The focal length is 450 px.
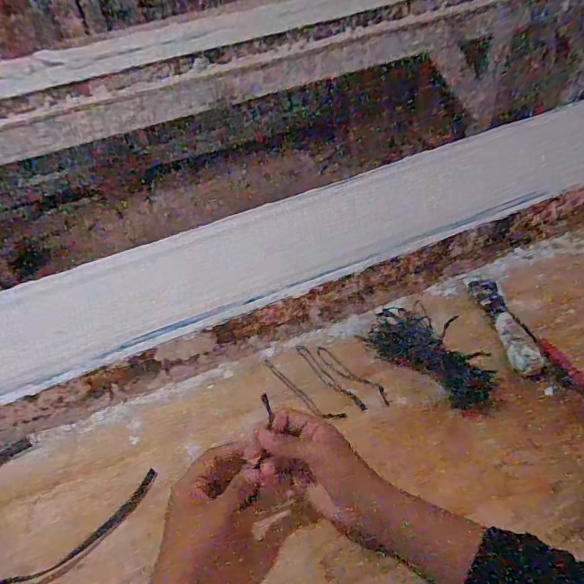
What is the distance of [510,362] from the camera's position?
0.51 m

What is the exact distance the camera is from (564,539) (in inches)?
14.53

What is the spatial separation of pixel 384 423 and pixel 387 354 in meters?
0.09

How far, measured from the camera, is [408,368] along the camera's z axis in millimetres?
508

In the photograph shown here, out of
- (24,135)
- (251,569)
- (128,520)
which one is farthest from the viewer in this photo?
(24,135)

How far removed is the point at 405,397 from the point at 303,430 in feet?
0.52

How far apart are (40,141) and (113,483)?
1115mm

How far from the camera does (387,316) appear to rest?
0.54 meters

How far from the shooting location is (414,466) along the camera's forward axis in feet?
1.43

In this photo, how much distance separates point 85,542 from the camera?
15.34 inches

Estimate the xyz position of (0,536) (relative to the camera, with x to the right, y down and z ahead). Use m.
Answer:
(-0.288, 0.241, 0.391)

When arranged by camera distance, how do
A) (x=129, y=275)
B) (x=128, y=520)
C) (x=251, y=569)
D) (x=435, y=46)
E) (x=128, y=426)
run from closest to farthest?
(x=251, y=569) < (x=128, y=520) < (x=128, y=426) < (x=129, y=275) < (x=435, y=46)

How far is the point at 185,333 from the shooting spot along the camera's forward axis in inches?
20.05

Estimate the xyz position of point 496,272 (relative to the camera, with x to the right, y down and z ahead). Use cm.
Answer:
(28.3, -1.7, 64.8)

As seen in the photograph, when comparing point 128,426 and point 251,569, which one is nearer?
point 251,569

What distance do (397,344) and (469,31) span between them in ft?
3.83

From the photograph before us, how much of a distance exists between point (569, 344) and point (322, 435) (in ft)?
1.26

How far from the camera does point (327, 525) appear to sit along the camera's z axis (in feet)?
1.24

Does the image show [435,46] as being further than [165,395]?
Yes

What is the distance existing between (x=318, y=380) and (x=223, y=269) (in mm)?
210

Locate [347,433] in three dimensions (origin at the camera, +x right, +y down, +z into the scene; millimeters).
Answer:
(60, 158, 467)

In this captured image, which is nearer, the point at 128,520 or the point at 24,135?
the point at 128,520

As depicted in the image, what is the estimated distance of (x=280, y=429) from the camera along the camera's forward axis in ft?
1.24
